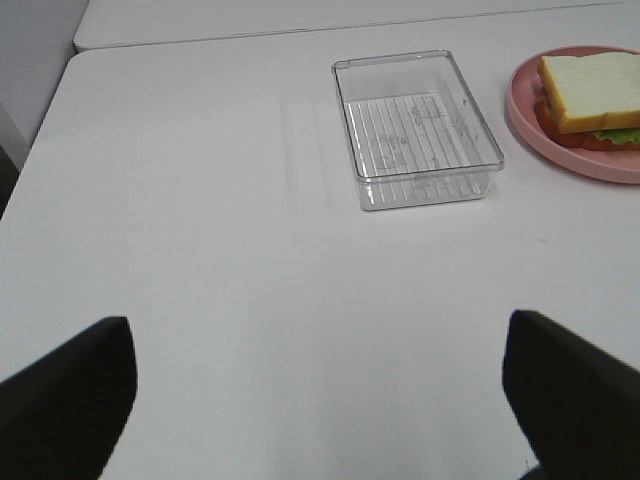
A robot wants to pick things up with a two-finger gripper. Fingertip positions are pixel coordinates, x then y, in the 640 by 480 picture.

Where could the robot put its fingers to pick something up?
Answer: [[332, 141], [357, 139]]

